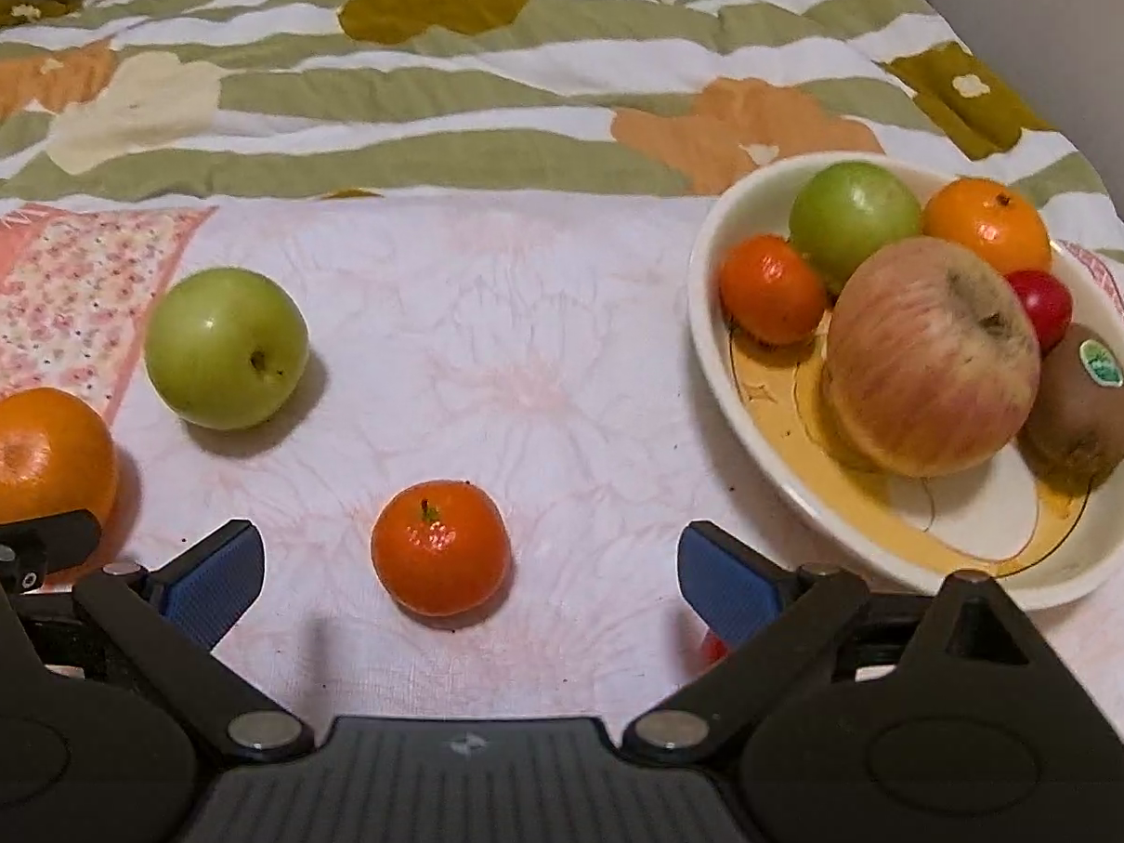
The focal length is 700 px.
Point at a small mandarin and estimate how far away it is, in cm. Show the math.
Position in the image: (442, 559)
Opposite edges: (382, 584), (502, 518)
Size in pixels = √((502 − 382)² + (584 − 518)²) = 137 px
Physical size ≈ 3.7 cm
Depth = focal length × physical size ÷ size in pixels = 700 × 3.7 ÷ 137 = 18.9 cm
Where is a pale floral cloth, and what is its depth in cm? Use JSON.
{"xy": [503, 398], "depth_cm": 23.6}
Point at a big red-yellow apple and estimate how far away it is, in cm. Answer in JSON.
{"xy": [933, 360], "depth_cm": 15.3}
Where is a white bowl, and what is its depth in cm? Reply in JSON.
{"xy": [712, 349], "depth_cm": 19.8}
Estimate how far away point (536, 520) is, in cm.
20.7
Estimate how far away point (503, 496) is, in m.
0.213
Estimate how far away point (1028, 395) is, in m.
0.151
